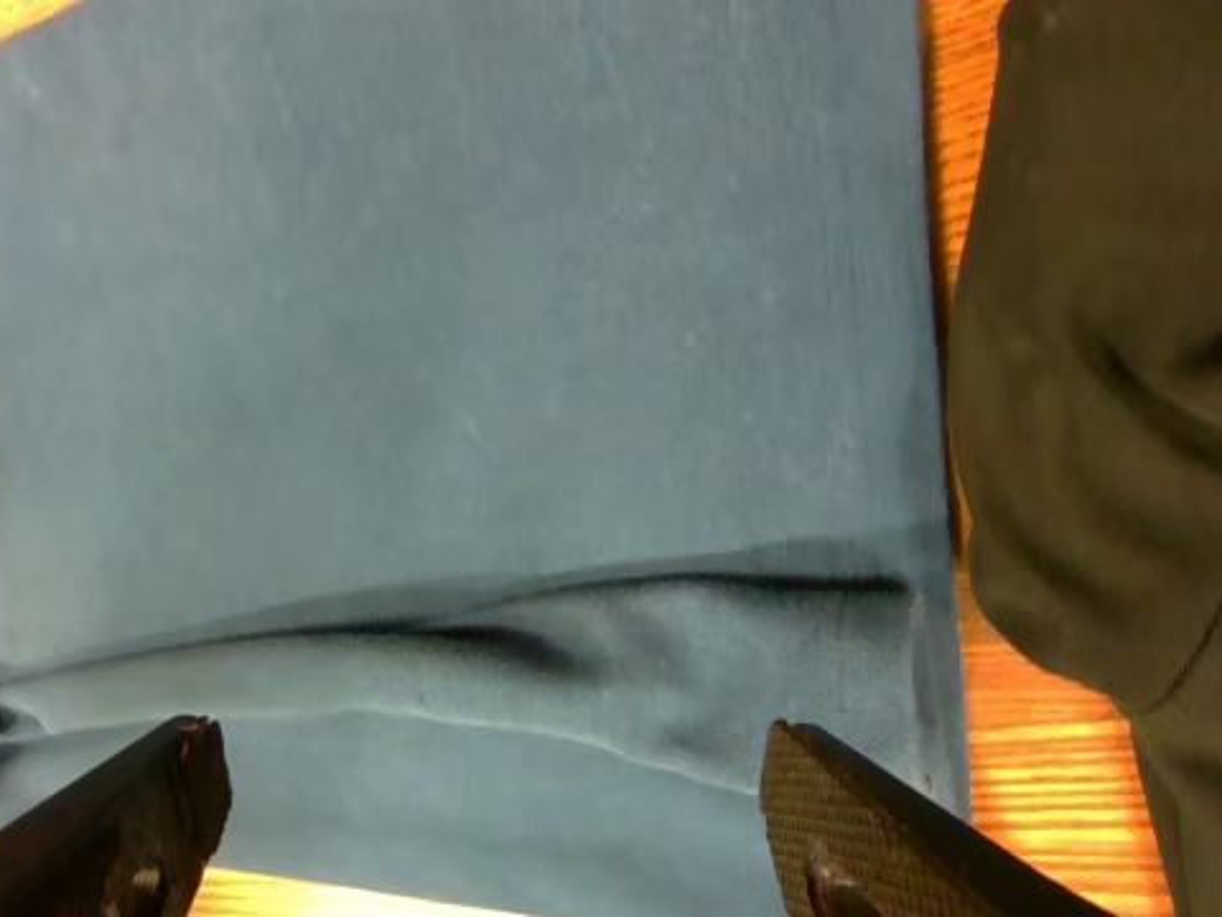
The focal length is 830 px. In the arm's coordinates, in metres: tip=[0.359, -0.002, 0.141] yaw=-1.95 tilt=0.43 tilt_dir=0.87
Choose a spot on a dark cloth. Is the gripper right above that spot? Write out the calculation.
Dark cloth: pixel (1131, 370)
Where the gripper would land: (718, 438)
Error right in the image ≈ 0.082 m
Error up in the image ≈ 0.031 m
Image right, in the arm's axes = (cos(yaw), sin(yaw)) = (cos(-1.95), sin(-1.95)) = (-0.370, -0.929)
Image up, in the arm's axes = (-sin(yaw), cos(yaw)) = (0.929, -0.370)
Move = error right × image right + error up × image up = 0.082 × (-0.370, -0.929) + 0.031 × (0.929, -0.370) = (-0.002, -0.088) m
Goal = tip + move = (0.359, -0.002) + (-0.002, -0.088) = (0.357, -0.090) m
Length of the move = √((-0.002)² + (-0.088)²) = 0.088 m
Lined up (within 0.02 m)? 0.088 ≥ 0.02, so no
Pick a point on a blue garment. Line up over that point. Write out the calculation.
Blue garment: pixel (311, 355)
Where the gripper would land: (718, 438)
Error right in the image ≈ -0.137 m
Error up in the image ≈ 0.011 m
Image right, in the arm's axes = (cos(yaw), sin(yaw)) = (cos(-1.95), sin(-1.95)) = (-0.370, -0.929)
Image up, in the arm's axes = (-sin(yaw), cos(yaw)) = (0.929, -0.370)
Move = error right × image right + error up × image up = -0.137 × (-0.370, -0.929) + 0.011 × (0.929, -0.370) = (0.061, 0.123) m
Goal = tip + move = (0.359, -0.002) + (0.061, 0.123) = (0.420, 0.121) m
Length of the move = √(0.061² + 0.123²) = 0.137 m
Lined up before moving (within 0.02 m)? 0.137 ≥ 0.02, so no
